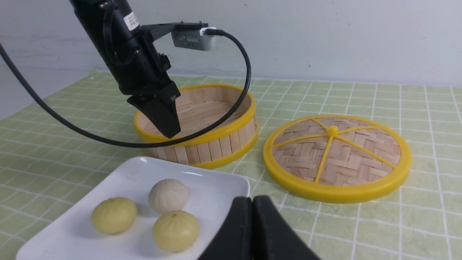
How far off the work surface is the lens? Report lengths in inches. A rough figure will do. 12
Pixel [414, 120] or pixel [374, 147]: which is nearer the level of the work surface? pixel [414, 120]
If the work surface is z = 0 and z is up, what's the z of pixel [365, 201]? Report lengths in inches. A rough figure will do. 0
